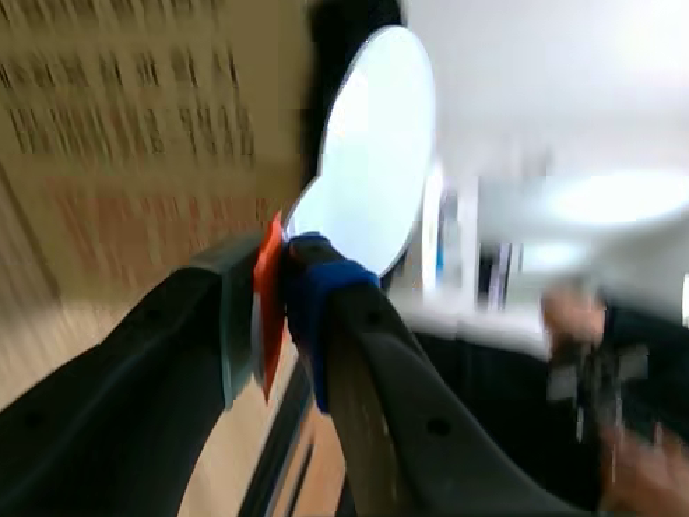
camera-to-surface at [132, 445] distance ... 0.07 meters.
depth of the surface at [482, 275] ... 2.58 meters.
distance the surface at [387, 13] to the surface at [463, 41] ... 1.77 meters.
the surface at [482, 275] ↔ the surface at [132, 445] distance ... 2.59 meters.
